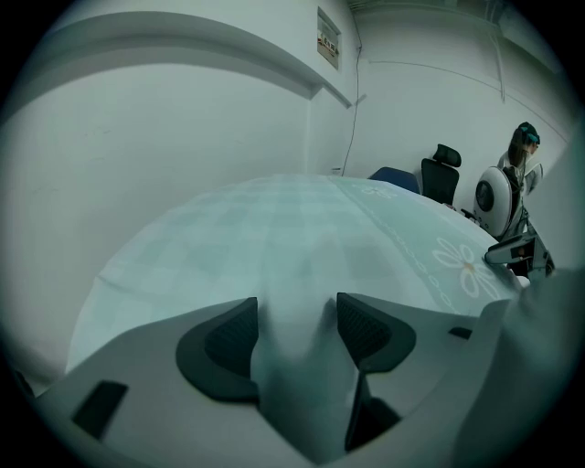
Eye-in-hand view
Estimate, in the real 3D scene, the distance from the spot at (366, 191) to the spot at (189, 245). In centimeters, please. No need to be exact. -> 46
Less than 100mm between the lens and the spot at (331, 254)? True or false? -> false
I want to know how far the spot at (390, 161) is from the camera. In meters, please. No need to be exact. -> 1.22
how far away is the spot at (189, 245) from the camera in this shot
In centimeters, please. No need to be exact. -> 13
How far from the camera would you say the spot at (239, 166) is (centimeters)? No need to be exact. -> 70
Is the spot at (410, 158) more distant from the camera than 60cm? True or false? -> true
